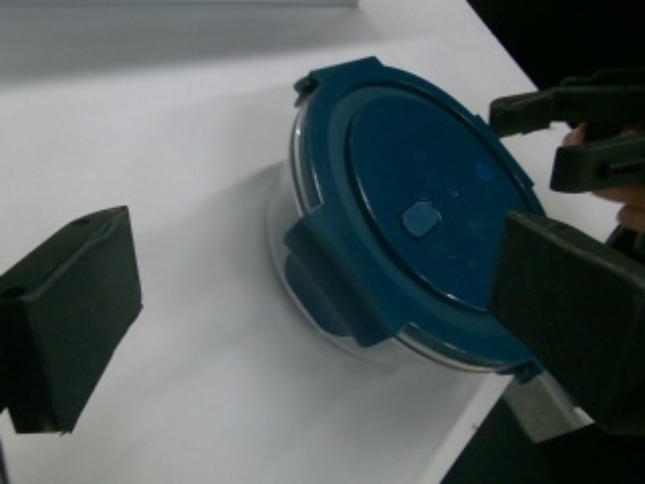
**Question:** Compared with the container at (x=408, y=192), is the spot at (x=529, y=124) closer to the camera?
**Answer:** No

**Question:** camera to the spot at (x=218, y=245) distance pls
No need to be exact.
**Answer:** 20 centimetres

**Question:** in the picture how much farther away the spot at (x=478, y=196) is than the spot at (x=448, y=277)
No need to be exact.
**Answer:** 4 centimetres

**Question:** Estimate how far from the lens the spot at (x=35, y=126) is. No need to be exact.
**Answer:** 18 centimetres

**Question:** Is the spot at (x=244, y=392) nearer the camera than the spot at (x=79, y=293) is?
**Answer:** No

